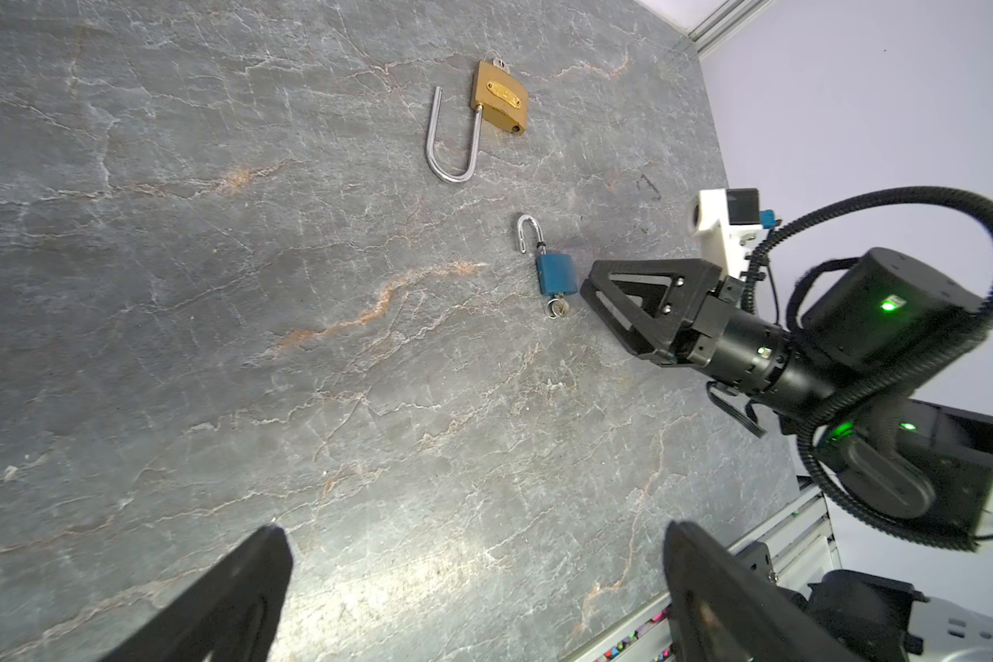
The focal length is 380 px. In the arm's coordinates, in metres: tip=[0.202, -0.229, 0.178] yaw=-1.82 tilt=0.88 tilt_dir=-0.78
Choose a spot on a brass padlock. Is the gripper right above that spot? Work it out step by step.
Brass padlock: pixel (498, 94)
Spot straight below the gripper: (320, 489)
Error right in the image: about 0.121 m
Error up in the image: about 0.316 m
Image right, in the arm's axes = (cos(yaw), sin(yaw)) = (cos(-1.82), sin(-1.82)) = (-0.247, -0.969)
Image up, in the arm's axes = (-sin(yaw), cos(yaw)) = (0.969, -0.247)
Move = error right * image right + error up * image up = 0.121 * (-0.247, -0.969) + 0.316 * (0.969, -0.247) = (0.276, -0.195) m
Goal = tip + move = (0.202, -0.229) + (0.276, -0.195) = (0.478, -0.424) m
Distance to move = sqrt(0.276^2 + (-0.195)^2) = 0.338 m
Lined up (within 0.02 m)? 0.338 >= 0.02, so no
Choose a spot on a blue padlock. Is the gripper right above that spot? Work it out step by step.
Blue padlock: pixel (555, 263)
Spot straight below the gripper: (320, 489)
Error right in the image: about 0.187 m
Error up in the image: about 0.176 m
Image right, in the arm's axes = (cos(yaw), sin(yaw)) = (cos(-1.82), sin(-1.82)) = (-0.247, -0.969)
Image up, in the arm's axes = (-sin(yaw), cos(yaw)) = (0.969, -0.247)
Move = error right * image right + error up * image up = 0.187 * (-0.247, -0.969) + 0.176 * (0.969, -0.247) = (0.124, -0.225) m
Goal = tip + move = (0.202, -0.229) + (0.124, -0.225) = (0.326, -0.454) m
Distance to move = sqrt(0.124^2 + (-0.225)^2) = 0.257 m
Lined up (within 0.02 m)? 0.257 >= 0.02, so no
